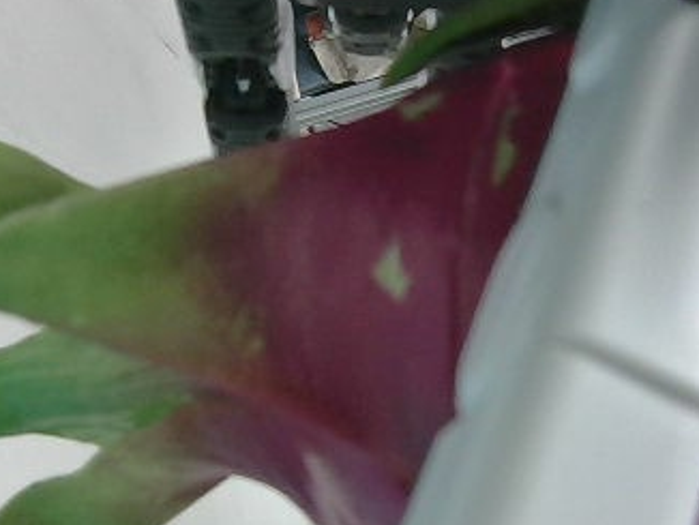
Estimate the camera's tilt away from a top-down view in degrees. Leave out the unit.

81

